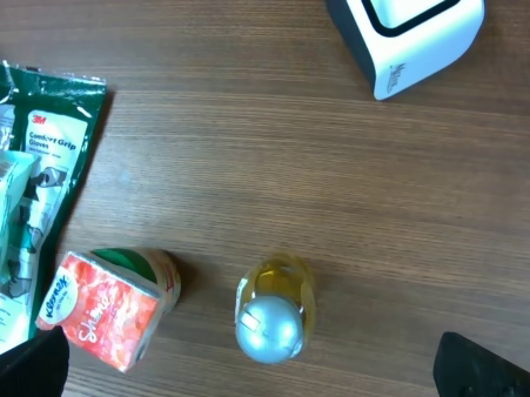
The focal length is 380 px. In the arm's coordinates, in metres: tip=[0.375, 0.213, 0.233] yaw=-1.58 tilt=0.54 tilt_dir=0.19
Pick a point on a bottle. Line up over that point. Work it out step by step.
Bottle: pixel (274, 311)
Going straight down, the gripper lands at: (272, 304)
Offset right in the picture: about 0.000 m
Offset up in the picture: about -0.003 m
Picture right, in the arm's axes = (cos(yaw), sin(yaw)) = (cos(-1.58), sin(-1.58)) = (-0.009, -1.000)
Picture up, in the arm's axes = (-sin(yaw), cos(yaw)) = (1.000, -0.009)
Move = offset right * picture right + offset up * picture up = 0.000 * (-0.009, -1.000) + (-0.003) * (1.000, -0.009) = (-0.003, 0.000) m
Target = tip + move = (0.375, 0.213) + (-0.003, 0.000) = (0.372, 0.213) m
Distance to move = sqrt((-0.003)^2 + 0.000^2) = 0.003 m
Lined up before the move (within 0.02 m)? 0.003 < 0.02, so yes
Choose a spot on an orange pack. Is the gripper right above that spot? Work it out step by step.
Orange pack: pixel (105, 304)
Going straight down, the gripper lands at: (272, 304)
Offset right in the picture: about -0.111 m
Offset up in the picture: about -0.011 m
Picture right, in the arm's axes = (cos(yaw), sin(yaw)) = (cos(-1.58), sin(-1.58)) = (-0.009, -1.000)
Picture up, in the arm's axes = (-sin(yaw), cos(yaw)) = (1.000, -0.009)
Move = offset right * picture right + offset up * picture up = -0.111 * (-0.009, -1.000) + (-0.011) * (1.000, -0.009) = (-0.010, 0.111) m
Target = tip + move = (0.375, 0.213) + (-0.010, 0.111) = (0.365, 0.324) m
Distance to move = sqrt((-0.010)^2 + 0.111^2) = 0.111 m
Lined up (within 0.02 m)? 0.111 >= 0.02, so no
